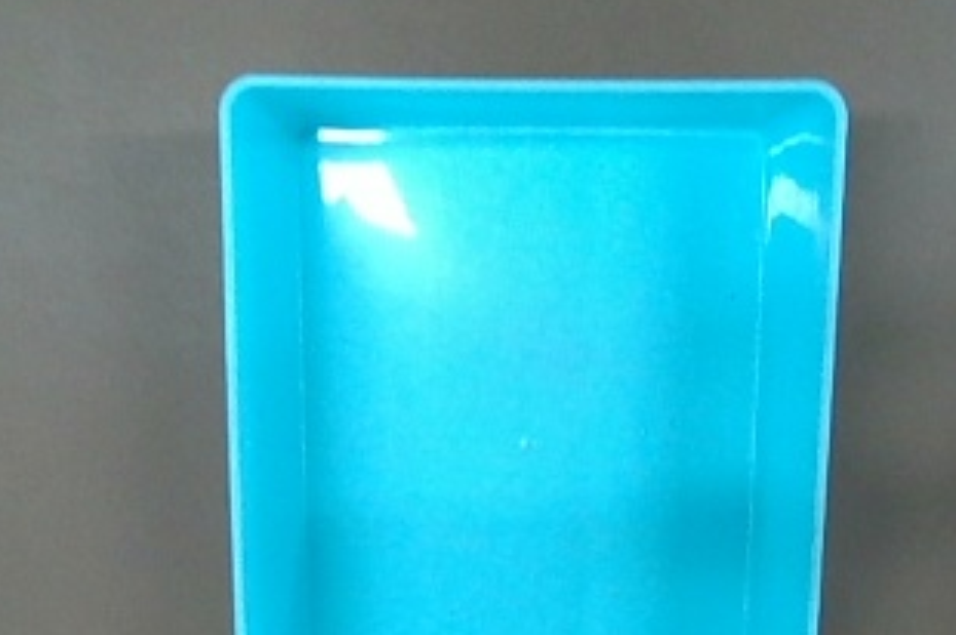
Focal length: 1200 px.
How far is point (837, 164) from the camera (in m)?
0.469
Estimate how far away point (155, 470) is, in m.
0.586
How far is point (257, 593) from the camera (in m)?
0.517
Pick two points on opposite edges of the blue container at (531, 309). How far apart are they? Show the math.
Physical size ~ 24.7 cm
Edges: (233, 463), (825, 467)
Size in pixels = sqrt((825 - 233)**2 + (467 - 463)**2) = 592 px
